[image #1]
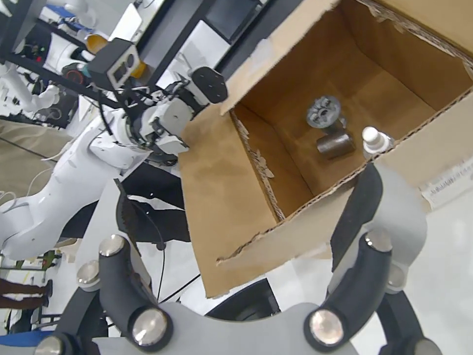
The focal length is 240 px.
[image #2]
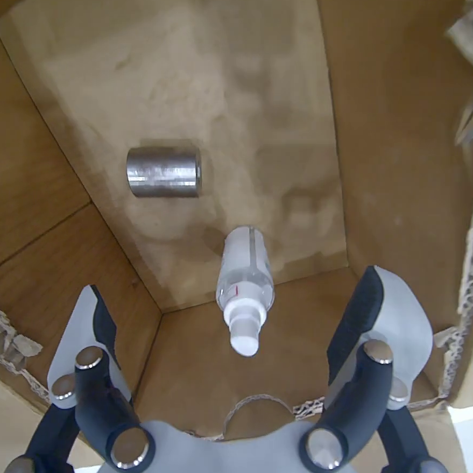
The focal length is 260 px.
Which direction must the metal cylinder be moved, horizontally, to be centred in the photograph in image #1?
Left

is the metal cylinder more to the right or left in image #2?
Left

